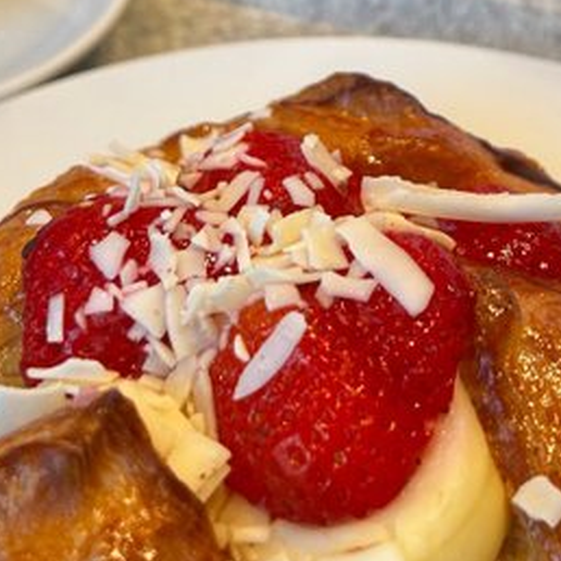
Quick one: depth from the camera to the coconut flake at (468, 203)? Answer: 8.7 in.
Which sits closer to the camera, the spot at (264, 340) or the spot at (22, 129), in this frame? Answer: The spot at (264, 340).
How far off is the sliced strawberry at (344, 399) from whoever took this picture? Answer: 7.8 in.
